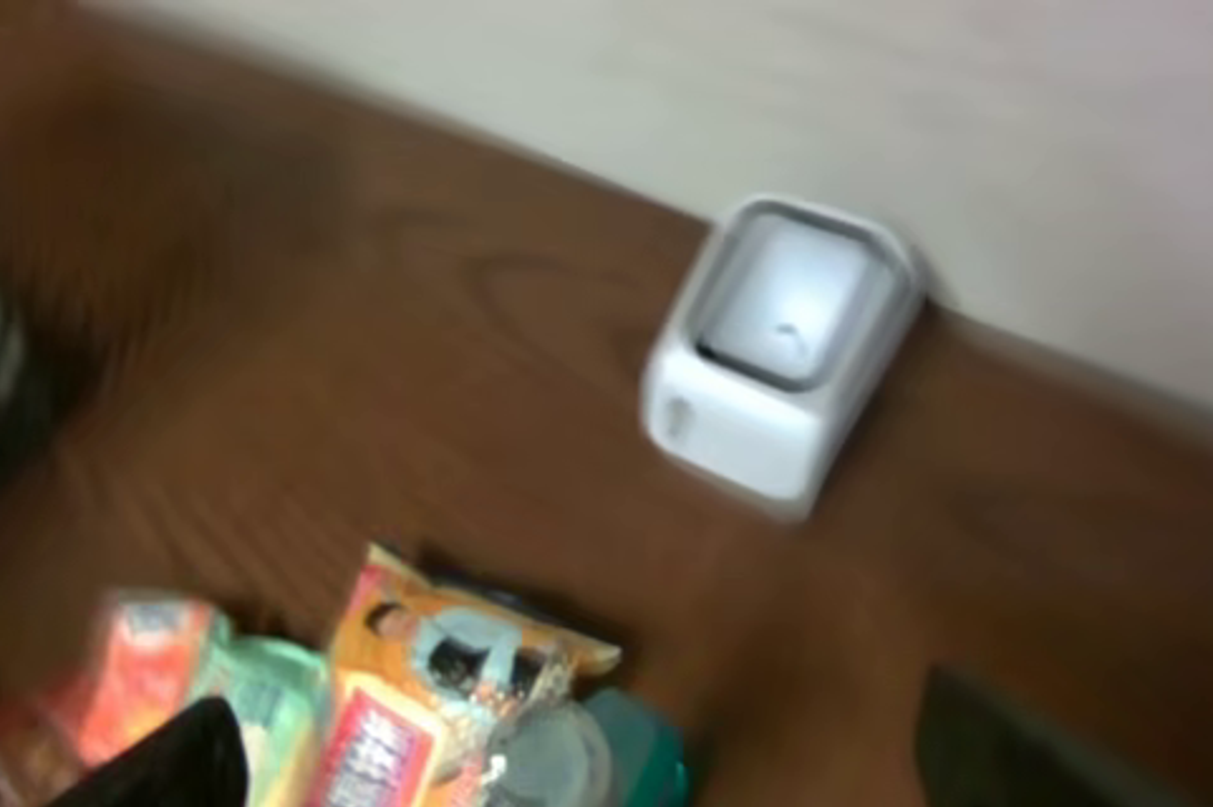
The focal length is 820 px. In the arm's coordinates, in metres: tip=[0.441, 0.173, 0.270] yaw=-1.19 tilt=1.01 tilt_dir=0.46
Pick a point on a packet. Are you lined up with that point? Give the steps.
Packet: pixel (447, 659)
Spot straight below the gripper: below the image
Gap right in the image ≈ -0.072 m
Gap up in the image ≈ 0.087 m
Image right, in the arm's axes = (cos(yaw), sin(yaw)) = (cos(-1.19), sin(-1.19)) = (0.372, -0.928)
Image up, in the arm's axes = (-sin(yaw), cos(yaw)) = (0.928, 0.372)
Move = gap right * image right + gap up * image up = -0.072 * (0.372, -0.928) + 0.087 * (0.928, 0.372) = (0.054, 0.099) m
Goal = tip + move = (0.441, 0.173) + (0.054, 0.099) = (0.495, 0.272) m
Distance to move = sqrt(0.054^2 + 0.099^2) = 0.113 m
Lined up (within 0.02 m)? 0.113 >= 0.02, so no
